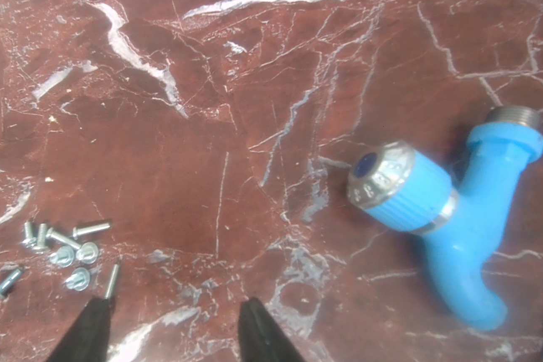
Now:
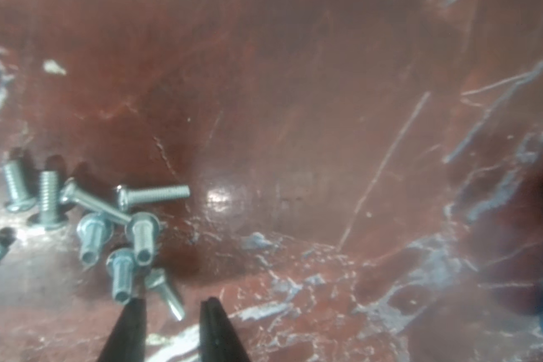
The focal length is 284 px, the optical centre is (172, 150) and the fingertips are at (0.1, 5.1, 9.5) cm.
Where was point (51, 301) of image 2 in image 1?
[41, 314]
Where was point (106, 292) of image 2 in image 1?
[72, 303]
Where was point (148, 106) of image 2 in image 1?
[87, 187]
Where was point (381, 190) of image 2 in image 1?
[227, 210]
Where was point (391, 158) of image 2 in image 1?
[224, 189]
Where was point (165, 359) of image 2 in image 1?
out of view
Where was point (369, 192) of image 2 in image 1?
[220, 213]
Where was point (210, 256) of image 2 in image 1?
[132, 271]
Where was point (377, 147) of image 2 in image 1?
[212, 185]
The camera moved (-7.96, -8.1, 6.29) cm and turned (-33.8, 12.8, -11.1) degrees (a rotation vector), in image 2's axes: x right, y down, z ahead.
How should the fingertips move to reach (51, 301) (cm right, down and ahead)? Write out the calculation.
In image 1: (41, 314)
Lens distortion: small
Corrected for the turn = (41, 314) rotated by (33.8, -12.8, 11.1) degrees = (-39, 106)
Parallax in y = 106 - 301 = -195 px
Pixels from centre = 106 - 150 = -44 px
Depth = (focal length · move down - pixels from centre · move ahead) / parallax = (284 · (-8.1) - (-44) · 6.29) / (-195) = (-2300.4 - (-276.76)) / (-195) = -2023.64 / (-195) = 10.4 cm
Right of the camera ≈ -4.4 cm
Down from the camera ≈ 5.2 cm
Offset = (right, down, depth) - fingertips = (-4.4, 5.2, 10.4) - (0.1, 5.1, 9.5) = (-4.5, 0.1, 0.9) cm
Would closing now pinch that exact spot? maybe
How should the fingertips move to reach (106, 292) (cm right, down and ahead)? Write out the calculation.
In image 1: (72, 303)
Lens distortion: small
Corrected for the turn = (72, 303) rotated by (33.8, -12.8, 11.1) degrees = (-4, 101)
Parallax in y = 101 - 292 = -191 px
Pixels from centre = 101 - 150 = -49 px
Depth = (focal length · move down - pixels from centre · move ahead) / parallax = (284 · (-8.1) - (-49) · 6.29) / (-191) = (-2300.4 - (-308.21)) / (-191) = -1992.19 / (-191) = 10.4 cm
Right of the camera ≈ -2.4 cm
Down from the camera ≈ 4.8 cm
Offset = (right, down, depth) - fingertips = (-2.4, 4.8, 10.4) - (0.1, 5.1, 9.5) = (-2.5, -0.3, 0.9) cm
Would closing now pinch that exact spot? maybe
